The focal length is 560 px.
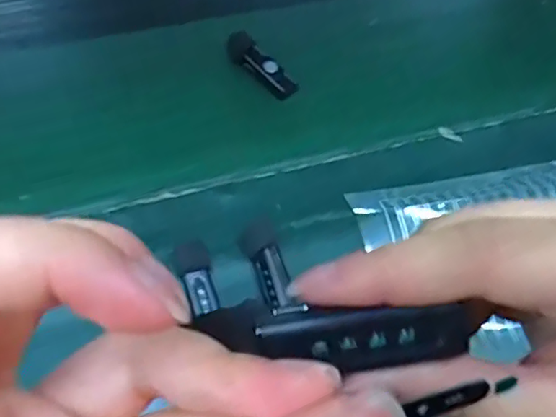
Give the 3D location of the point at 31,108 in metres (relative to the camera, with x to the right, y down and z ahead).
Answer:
(-0.195, -0.079, 0.434)

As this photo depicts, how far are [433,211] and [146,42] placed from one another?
1.003 feet

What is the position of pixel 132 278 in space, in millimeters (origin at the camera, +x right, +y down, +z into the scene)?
(-21, 10, 80)

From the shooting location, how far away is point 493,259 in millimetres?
111

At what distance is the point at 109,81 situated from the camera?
18.51 inches

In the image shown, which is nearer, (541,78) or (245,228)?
(245,228)

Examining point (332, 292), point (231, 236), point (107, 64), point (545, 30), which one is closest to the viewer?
point (332, 292)

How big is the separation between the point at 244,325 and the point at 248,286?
214mm

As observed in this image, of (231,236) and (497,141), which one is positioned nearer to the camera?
(231,236)

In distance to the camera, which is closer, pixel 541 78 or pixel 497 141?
pixel 497 141

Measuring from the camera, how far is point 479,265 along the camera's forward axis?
111 mm

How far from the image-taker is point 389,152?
39.2 centimetres

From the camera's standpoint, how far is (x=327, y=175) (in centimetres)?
37.9

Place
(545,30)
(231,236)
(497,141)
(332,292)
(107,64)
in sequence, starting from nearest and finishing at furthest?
(332,292), (231,236), (497,141), (107,64), (545,30)

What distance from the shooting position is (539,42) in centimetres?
58.8

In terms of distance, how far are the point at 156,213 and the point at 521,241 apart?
0.894ft

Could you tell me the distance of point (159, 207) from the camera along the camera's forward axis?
14.02 inches

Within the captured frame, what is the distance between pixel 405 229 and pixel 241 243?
0.099 metres

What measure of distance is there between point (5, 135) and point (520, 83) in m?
0.516

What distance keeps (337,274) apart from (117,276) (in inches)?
2.09

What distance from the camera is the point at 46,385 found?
10.5 cm

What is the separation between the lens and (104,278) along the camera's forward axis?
3.11 inches

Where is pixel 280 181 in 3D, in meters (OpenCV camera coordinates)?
(0.001, -0.018, 0.371)
